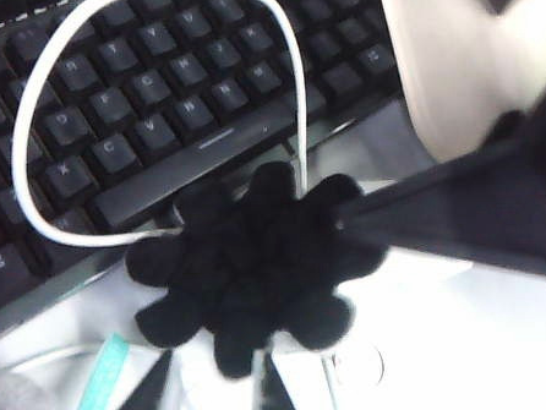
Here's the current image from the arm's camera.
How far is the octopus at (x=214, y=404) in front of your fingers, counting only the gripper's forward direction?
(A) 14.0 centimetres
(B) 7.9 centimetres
B
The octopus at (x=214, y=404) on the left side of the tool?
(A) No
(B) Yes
B
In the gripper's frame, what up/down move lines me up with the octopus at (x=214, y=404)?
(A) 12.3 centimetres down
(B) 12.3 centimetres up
A
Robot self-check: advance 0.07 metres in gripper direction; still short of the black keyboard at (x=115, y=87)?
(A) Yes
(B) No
A
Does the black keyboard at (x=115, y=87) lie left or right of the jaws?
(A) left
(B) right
A
